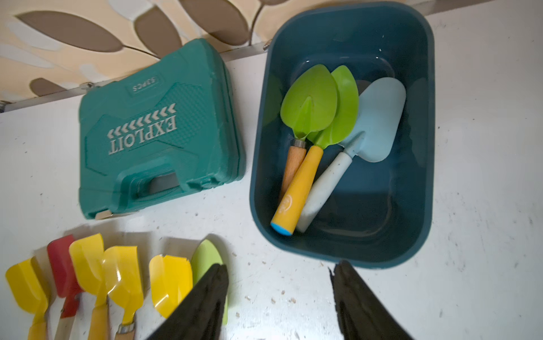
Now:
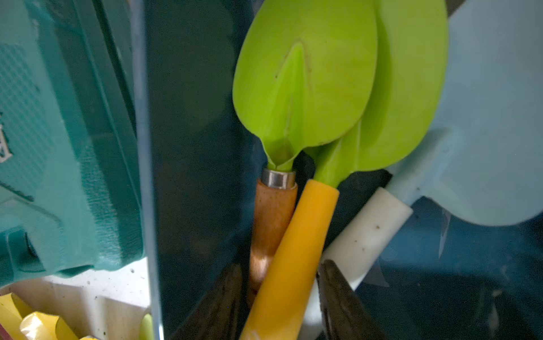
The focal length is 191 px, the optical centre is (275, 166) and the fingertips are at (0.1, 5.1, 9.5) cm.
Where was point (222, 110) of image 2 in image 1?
[277, 117]
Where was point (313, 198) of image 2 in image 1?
[313, 150]
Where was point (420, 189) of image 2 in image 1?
[354, 151]
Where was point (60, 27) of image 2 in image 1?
[218, 81]
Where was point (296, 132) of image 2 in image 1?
[306, 128]
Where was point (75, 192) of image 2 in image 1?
[214, 141]
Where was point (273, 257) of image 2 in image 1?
[295, 174]
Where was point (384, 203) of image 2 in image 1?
[342, 155]
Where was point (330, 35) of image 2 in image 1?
[320, 95]
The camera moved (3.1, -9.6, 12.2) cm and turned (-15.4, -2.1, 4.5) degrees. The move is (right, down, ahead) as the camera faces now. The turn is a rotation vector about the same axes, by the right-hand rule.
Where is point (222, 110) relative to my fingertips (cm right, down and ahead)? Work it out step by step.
Match in image 1: (277, 117)
Lens distortion: small
Corrected for the turn = (277, 117) rotated by (15.4, 2.1, -4.5) degrees = (278, 56)
Shift in x = 278 - 222 = 56 px
Pixels from centre = 278 - 275 = 3 px
Depth = (focal length * move right - pixels from centre * move ahead) / shift = (191 * 3.1 - 3 * 12.2) / 56 = (592.1 - 36.6) / 56 = 555.5 / 56 = 9.9 cm
Right of the camera ≈ -2.7 cm
Down from the camera ≈ -2.7 cm
Offset = (right, down, depth) - fingertips = (-2.7, -2.7, 9.9) - (0.1, 5.1, 9.5) = (-2.8, -7.8, 0.4) cm
Between the fingers? no
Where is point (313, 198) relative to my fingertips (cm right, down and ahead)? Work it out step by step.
Match in image 1: (313, 150)
Lens distortion: small
Corrected for the turn = (313, 150) rotated by (15.4, 2.1, -4.5) degrees = (319, 92)
Shift in y = 92 - 198 = -106 px
Pixels from centre = 92 - 166 = -74 px
Depth = (focal length * move down - pixels from centre * move ahead) / shift = (191 * (-9.6) - (-74) * 12.2) / (-106) = (-1833.6 - (-902.8)) / (-106) = -930.8 / (-106) = 8.8 cm
Right of the camera = (x - centre x) * depth / focal length = (313 - 275) * 8.8 / 191 = 1.8 cm
Down from the camera = (y - centre y) * depth / focal length = (198 - 166) * 8.8 / 191 = 1.5 cm
Offset = (right, down, depth) - fingertips = (1.8, 1.5, 8.8) - (0.1, 5.1, 9.5) = (1.7, -3.6, -0.7) cm
Between the fingers? no
